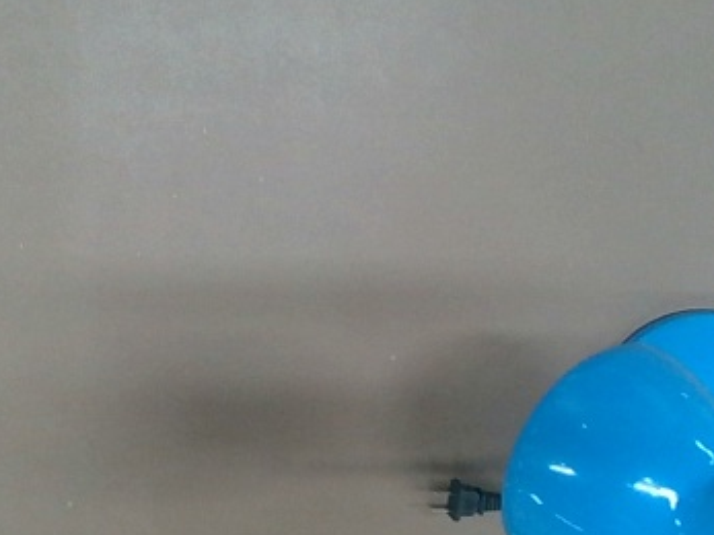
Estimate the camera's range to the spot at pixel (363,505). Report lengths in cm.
Approx. 57.5 centimeters
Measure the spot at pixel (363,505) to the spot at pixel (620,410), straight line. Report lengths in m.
Approx. 0.277 meters
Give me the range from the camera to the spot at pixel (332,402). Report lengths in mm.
Approx. 560 millimeters
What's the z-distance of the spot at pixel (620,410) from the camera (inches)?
Approx. 13.6 inches
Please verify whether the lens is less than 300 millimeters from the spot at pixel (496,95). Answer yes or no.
No
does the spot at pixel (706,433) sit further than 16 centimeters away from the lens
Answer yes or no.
Yes
